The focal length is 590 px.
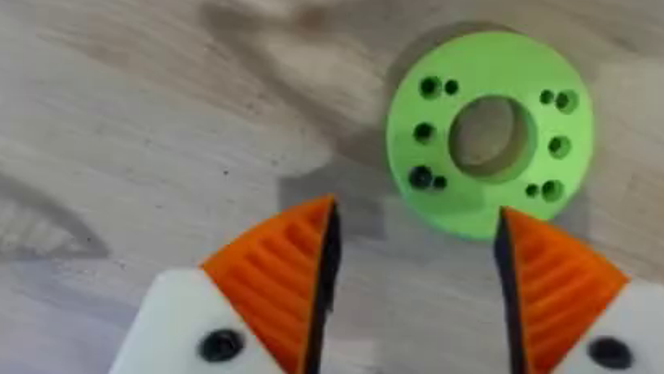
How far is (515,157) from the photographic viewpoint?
0.843 feet

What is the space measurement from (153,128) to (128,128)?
10 millimetres

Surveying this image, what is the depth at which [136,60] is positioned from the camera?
268 millimetres

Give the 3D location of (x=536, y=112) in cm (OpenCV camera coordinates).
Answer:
(8.6, -3.2, 24.1)

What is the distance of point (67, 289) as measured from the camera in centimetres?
28.9

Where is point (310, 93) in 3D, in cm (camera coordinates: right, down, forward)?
(-0.9, -4.2, 26.6)

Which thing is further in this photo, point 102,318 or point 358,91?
point 102,318

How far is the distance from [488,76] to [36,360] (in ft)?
0.804

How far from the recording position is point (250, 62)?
26.5 centimetres

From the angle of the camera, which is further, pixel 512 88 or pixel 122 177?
pixel 122 177

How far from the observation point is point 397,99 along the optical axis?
247mm

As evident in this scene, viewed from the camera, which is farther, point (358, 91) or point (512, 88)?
point (358, 91)

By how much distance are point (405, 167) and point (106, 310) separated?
0.155 metres

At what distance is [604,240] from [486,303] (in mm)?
64

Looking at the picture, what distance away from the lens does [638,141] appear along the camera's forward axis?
0.260m

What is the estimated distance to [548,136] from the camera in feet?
0.797

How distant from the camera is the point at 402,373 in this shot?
0.944 ft
